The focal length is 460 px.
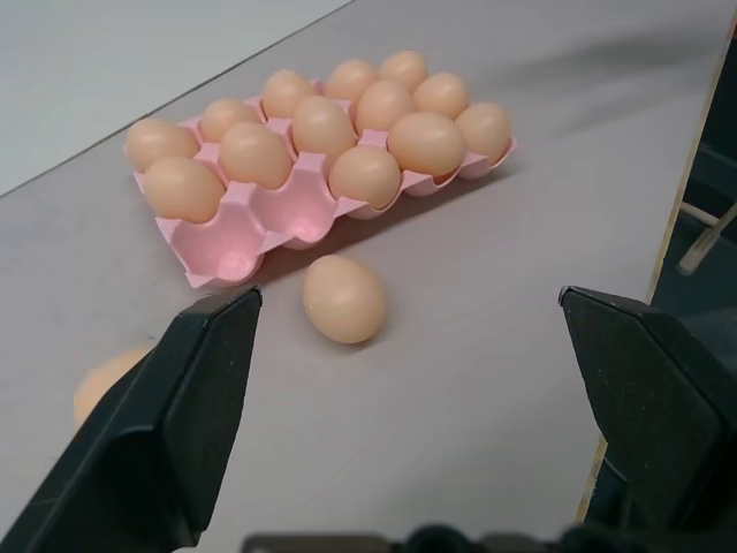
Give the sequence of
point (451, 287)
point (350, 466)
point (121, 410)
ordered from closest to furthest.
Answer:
point (121, 410) → point (350, 466) → point (451, 287)

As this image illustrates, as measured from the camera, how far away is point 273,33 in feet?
1.478

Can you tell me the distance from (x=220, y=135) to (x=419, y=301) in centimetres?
15.7

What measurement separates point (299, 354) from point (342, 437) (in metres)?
0.047

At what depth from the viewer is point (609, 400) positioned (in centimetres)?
8.5

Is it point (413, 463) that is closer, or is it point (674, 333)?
point (674, 333)

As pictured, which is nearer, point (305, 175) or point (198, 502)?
point (198, 502)

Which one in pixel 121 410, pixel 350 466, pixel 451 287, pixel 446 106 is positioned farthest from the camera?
pixel 446 106

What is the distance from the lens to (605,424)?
0.280 feet

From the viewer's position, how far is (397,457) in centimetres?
19.2

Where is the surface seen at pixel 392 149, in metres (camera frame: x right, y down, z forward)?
(0.014, -0.078, 0.274)

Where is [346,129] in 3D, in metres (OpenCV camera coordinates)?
(-0.014, -0.092, 0.279)

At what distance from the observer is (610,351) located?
0.278 ft

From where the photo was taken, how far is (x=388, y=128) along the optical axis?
28.9 cm

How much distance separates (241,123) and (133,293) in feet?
0.371

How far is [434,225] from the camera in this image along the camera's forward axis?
0.284m

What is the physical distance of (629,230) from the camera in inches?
11.23

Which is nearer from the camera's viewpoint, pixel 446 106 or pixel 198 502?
pixel 198 502

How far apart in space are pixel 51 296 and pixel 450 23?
455 mm

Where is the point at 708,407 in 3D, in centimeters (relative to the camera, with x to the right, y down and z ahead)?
(4.6, 1.8, 6.1)

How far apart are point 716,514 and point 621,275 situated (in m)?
0.225

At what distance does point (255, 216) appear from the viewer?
9.78 inches
